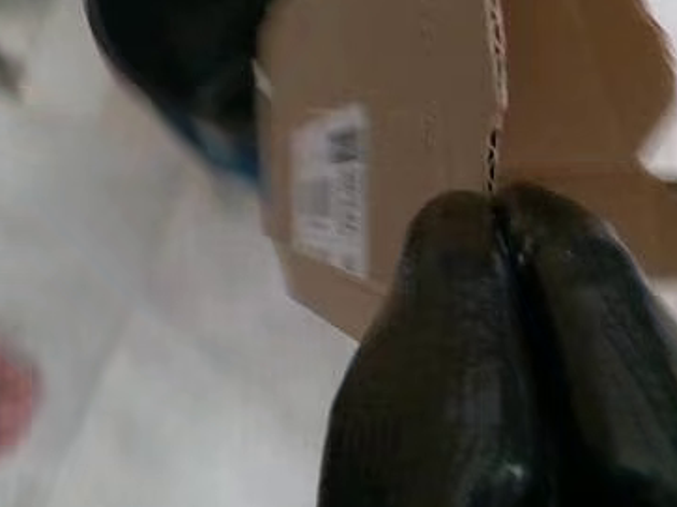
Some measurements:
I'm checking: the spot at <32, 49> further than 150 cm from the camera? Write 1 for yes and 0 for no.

0

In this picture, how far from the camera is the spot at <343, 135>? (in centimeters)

21.5

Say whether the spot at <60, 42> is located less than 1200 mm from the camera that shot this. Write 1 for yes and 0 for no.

1

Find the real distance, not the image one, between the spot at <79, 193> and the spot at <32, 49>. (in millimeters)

187

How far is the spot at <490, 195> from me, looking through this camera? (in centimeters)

9.4

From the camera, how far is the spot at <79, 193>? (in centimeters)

82.5

